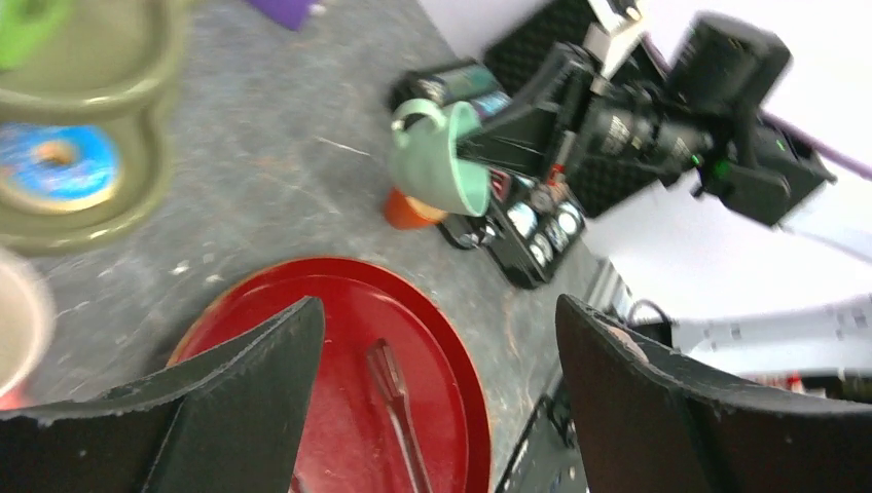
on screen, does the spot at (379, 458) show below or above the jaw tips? below
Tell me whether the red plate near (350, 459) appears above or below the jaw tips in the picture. below
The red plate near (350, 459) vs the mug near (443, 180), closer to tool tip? mug
